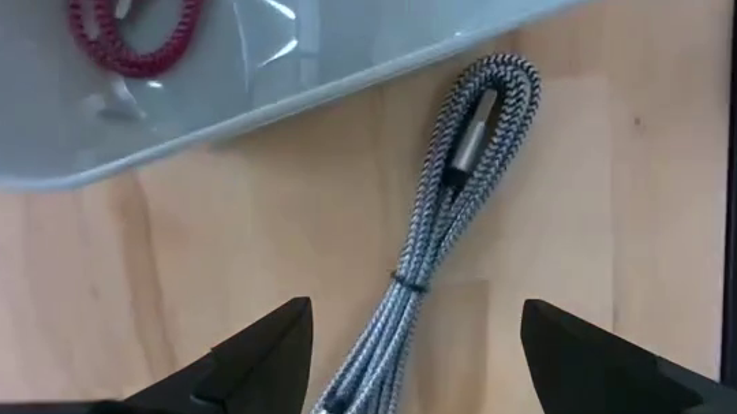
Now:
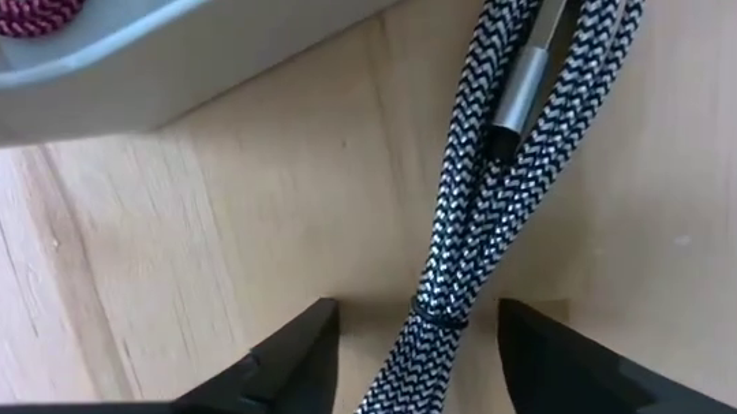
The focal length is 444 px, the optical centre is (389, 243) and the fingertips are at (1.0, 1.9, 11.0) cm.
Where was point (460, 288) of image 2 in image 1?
[427, 266]
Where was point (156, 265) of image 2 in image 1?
[203, 243]
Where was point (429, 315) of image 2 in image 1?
[405, 283]
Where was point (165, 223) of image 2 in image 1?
[215, 214]
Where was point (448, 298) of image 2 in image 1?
[419, 272]
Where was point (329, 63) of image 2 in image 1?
[345, 112]
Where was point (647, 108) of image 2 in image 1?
[543, 156]
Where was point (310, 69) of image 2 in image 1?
[331, 115]
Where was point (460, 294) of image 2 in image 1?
[427, 269]
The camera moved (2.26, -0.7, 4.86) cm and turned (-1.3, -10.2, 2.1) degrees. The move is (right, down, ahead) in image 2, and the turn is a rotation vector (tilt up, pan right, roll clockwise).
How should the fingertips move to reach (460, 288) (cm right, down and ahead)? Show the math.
Same point in image 1: (427, 266)
Lens distortion: small
Corrected for the turn = (427, 266) rotated by (1.3, 10.2, -2.1) degrees = (509, 254)
Shift in x = 509 − 460 = 49 px
Pixels from centre = 509 − 389 = 120 px
Depth = (focal length × move right − pixels from centre × move ahead) / shift = (444 × 2.26 − 120 × 4.86) / 49 = (1003.44 − 583.2) / 49 = 420.24 / 49 = 8.6 cm
Right of the camera = (x − centre x) × depth / focal length = (460 − 389) × 8.6 / 444 = 1.4 cm
Down from the camera = (y − centre y) × depth / focal length = (288 − 243) × 8.6 / 444 = 0.9 cm
Offset = (right, down, depth) − fingertips = (1.4, 0.9, 8.6) − (1.0, 1.9, 11.0) = (0.4, -1.0, -2.4) cm
Between the fingers? no
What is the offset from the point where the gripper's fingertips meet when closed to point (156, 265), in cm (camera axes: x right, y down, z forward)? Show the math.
Same point in image 1: (203, 243)
Lens distortion: small
Corrected for the turn = (203, 243) rotated by (1.3, 10.2, -2.1) degrees = (290, 238)
Shift in x = 290 − 156 = 134 px
Pixels from centre = 290 − 389 = -99 px
Depth = (focal length × move right − pixels from centre × move ahead) / shift = (444 × 2.26 − (-99) × 4.86) / 134 = (1003.44 − (-481.14)) / 134 = 1484.58 / 134 = 11.1 cm
Right of the camera = (x − centre x) × depth / focal length = (156 − 389) × 11.1 / 444 = -5.8 cm
Down from the camera = (y − centre y) × depth / focal length = (265 − 243) × 11.1 / 444 = 0.5 cm
Offset = (right, down, depth) − fingertips = (-5.8, 0.5, 11.1) − (1.0, 1.9, 11.0) = (-6.8, -1.4, 0.1) cm
Between the fingers? no
